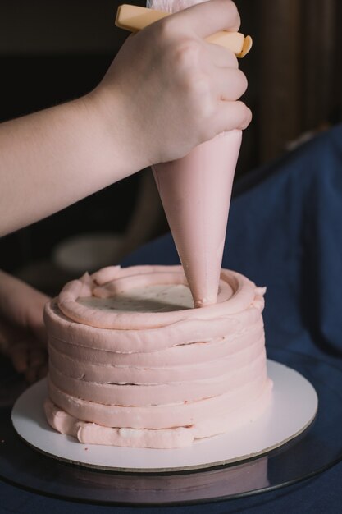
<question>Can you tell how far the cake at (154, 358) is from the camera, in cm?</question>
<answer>About 84.6 centimeters.</answer>
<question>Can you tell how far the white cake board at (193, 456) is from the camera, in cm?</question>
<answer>About 82.9 centimeters.</answer>
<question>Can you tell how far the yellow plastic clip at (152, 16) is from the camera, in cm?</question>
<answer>About 80.4 centimeters.</answer>
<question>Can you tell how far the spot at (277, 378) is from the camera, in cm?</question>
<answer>About 96.7 centimeters.</answer>
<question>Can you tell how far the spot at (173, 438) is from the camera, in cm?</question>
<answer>About 84.7 centimeters.</answer>
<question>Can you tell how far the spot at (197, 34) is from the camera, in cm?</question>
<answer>About 77.7 centimeters.</answer>
